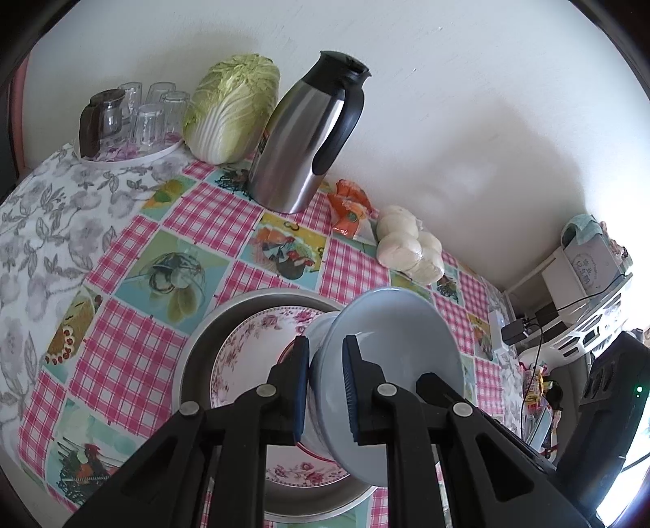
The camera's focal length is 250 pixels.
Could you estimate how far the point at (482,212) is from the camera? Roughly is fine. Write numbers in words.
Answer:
Fifty-six centimetres
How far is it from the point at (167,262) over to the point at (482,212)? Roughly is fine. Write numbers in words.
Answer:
Seventy centimetres
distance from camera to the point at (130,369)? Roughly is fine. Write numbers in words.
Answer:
Eighteen centimetres
